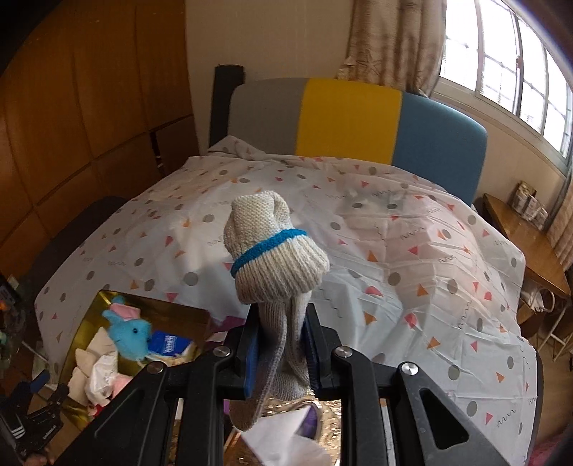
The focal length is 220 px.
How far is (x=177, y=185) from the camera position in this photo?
0.753m

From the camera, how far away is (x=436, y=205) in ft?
1.695

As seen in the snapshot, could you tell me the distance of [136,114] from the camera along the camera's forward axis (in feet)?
2.780

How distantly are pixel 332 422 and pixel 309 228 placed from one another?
437mm

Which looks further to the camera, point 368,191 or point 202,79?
point 202,79

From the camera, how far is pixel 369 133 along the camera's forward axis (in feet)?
2.235

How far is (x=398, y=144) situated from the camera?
649 mm

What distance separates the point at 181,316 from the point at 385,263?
1.437ft

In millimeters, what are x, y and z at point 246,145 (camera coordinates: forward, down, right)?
(907, -475, -159)

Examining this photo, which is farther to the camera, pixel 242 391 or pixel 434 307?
pixel 434 307

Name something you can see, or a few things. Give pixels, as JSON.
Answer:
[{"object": "blue cuff band", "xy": [272, 244]}]

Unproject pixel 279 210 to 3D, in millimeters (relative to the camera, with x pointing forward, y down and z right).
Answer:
(96, -17, -1)

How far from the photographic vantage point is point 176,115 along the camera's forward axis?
3.624 ft

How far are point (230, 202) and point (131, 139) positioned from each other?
0.915m

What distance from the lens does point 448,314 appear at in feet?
1.025

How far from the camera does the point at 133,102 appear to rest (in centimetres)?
78.4

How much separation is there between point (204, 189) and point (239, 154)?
38.6cm
